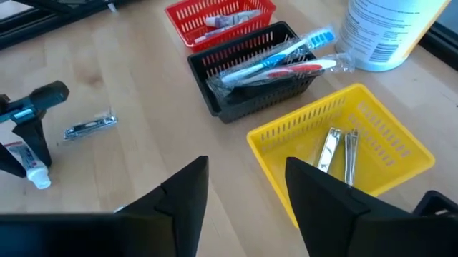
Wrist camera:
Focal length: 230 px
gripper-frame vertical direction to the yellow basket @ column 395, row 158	down
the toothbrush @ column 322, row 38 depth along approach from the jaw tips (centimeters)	22.7
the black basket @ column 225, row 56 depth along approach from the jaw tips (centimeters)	26.9
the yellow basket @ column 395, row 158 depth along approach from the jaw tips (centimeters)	13.1
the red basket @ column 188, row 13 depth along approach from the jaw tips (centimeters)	35.7
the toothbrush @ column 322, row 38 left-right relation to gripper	right
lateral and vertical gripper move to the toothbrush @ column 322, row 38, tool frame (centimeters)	11.2 to the right, 5.9 up
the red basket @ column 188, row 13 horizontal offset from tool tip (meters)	0.081 to the left
